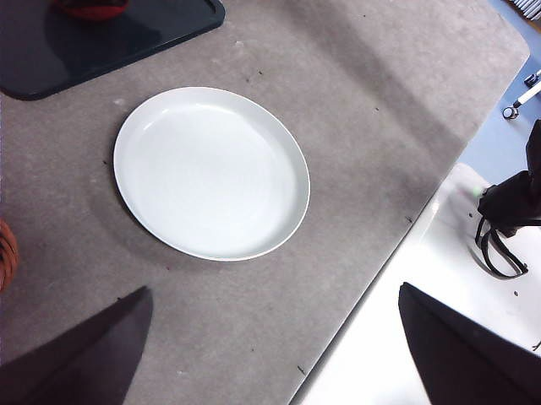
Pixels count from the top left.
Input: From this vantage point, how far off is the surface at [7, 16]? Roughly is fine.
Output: About 0.36 metres.
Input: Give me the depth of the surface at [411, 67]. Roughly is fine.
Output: I'd estimate 0.60 metres.
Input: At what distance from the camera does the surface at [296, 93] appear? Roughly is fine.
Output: That's 0.47 metres.
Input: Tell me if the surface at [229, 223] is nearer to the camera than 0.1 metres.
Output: no
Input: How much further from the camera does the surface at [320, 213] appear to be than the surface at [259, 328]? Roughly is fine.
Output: Just about 0.08 metres.
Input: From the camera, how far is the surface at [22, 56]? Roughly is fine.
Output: I'd estimate 0.35 metres.
